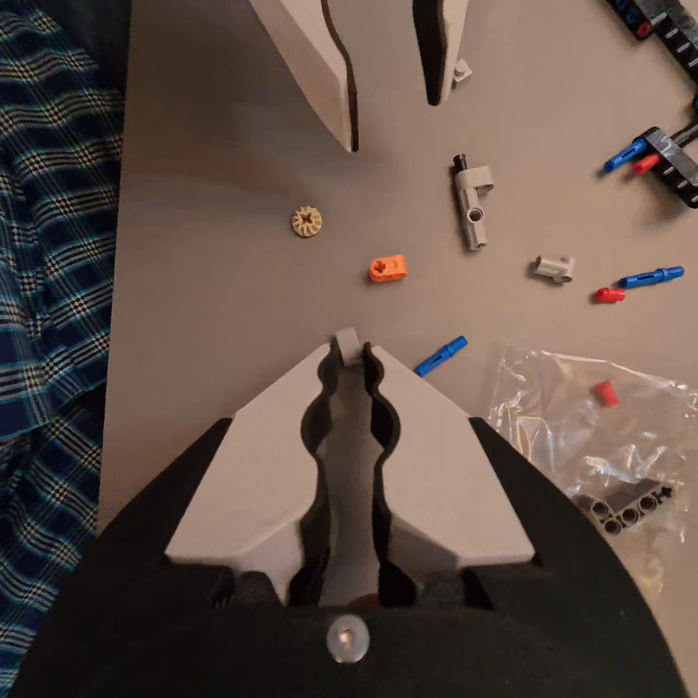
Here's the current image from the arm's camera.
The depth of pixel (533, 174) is 17 cm.
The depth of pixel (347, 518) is 15 cm.
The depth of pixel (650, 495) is 14 cm.
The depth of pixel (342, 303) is 16 cm.
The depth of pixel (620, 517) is 14 cm.
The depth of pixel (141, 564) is 6 cm.
